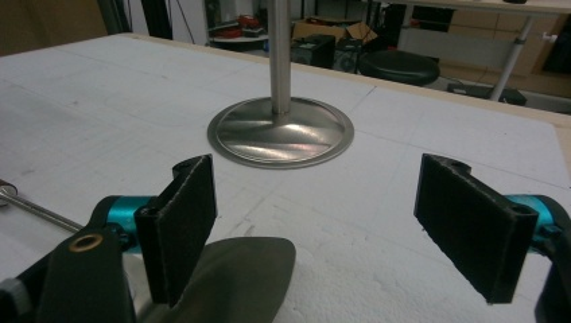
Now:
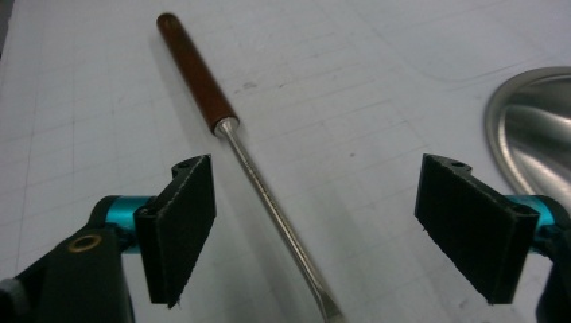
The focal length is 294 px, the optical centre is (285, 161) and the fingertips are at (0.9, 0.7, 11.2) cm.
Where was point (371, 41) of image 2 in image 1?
[128, 120]
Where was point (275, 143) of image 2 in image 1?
[58, 193]
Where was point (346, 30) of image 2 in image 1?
[108, 120]
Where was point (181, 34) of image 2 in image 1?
out of view
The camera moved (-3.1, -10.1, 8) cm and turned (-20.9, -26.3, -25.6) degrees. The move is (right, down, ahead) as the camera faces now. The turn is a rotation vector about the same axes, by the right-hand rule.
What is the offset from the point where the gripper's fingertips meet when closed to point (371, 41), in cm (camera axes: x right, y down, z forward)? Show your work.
Same point in image 1: (128, 120)
Lens distortion: small
With the camera's turn undone = (128, 120) rotated by (20.9, 26.3, 25.6) degrees = (320, -27)
Shift in y = -27 − 41 = -68 px
Pixels from centre = -27 − 161 = -188 px
Depth = (focal length × move down − pixels from centre × move ahead) / shift = (294 × (-10.1) − (-188) × 8) / (-68) = (-2969.4 − (-1504)) / (-68) = -1465.4 / (-68) = 21.6 cm
Right of the camera = (x − centre x) × depth / focal length = (371 − 285) × 21.6 / 294 = 6.3 cm
Down from the camera = (y − centre y) × depth / focal length = (41 − 161) × 21.6 / 294 = -8.8 cm
From the fingertips = (right, down, depth) − fingertips = (6.3, -8.8, 21.6) − (0.9, 0.7, 11.2) = (5.4, -9.5, 10.4) cm
Between the fingers? no
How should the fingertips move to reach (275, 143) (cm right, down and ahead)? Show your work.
Same point in image 1: (58, 193)
Lens distortion: small
With the camera's turn undone = (58, 193) rotated by (20.9, 26.3, 25.6) degrees = (244, 28)
Shift in y = 28 − 143 = -115 px
Pixels from centre = 28 − 161 = -133 px
Depth = (focal length × move down − pixels from centre × move ahead) / shift = (294 × (-10.1) − (-133) × 8) / (-115) = (-2969.4 − (-1064)) / (-115) = -1905.4 / (-115) = 16.6 cm
Right of the camera = (x − centre x) × depth / focal length = (275 − 285) × 16.6 / 294 = -0.6 cm
Down from the camera = (y − centre y) × depth / focal length = (143 − 161) × 16.6 / 294 = -1.0 cm
From the fingertips = (right, down, depth) − fingertips = (-0.6, -1.0, 16.6) − (0.9, 0.7, 11.2) = (-1.5, -1.7, 5.4) cm
Between the fingers? no
